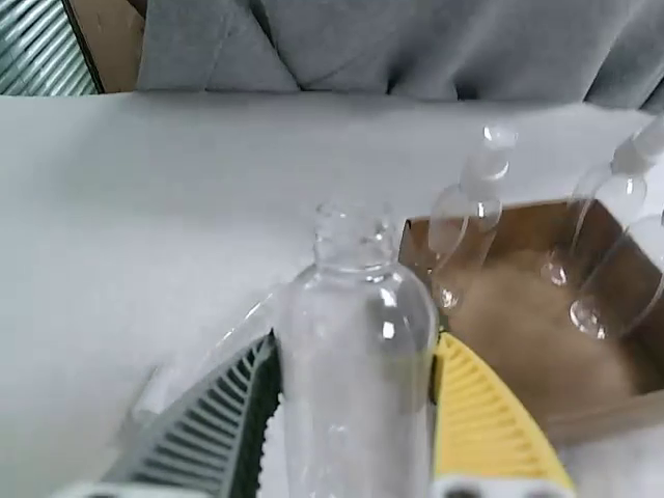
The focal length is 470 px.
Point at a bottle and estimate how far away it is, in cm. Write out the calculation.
Pixel: (467, 212)
Edges: (433, 208), (496, 227)
Size in pixels = sqrt((496 - 433)^2 + (227 - 208)^2) = 66 px
Actual size ≈ 4.0 cm
Distance from the camera = focal length * actual size / size in pixels = 470 * 4.0 / 66 = 28.5 cm
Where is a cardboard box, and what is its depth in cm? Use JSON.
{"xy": [588, 388], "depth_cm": 30.3}
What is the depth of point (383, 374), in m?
0.120
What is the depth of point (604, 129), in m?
0.486
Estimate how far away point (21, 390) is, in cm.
28.8
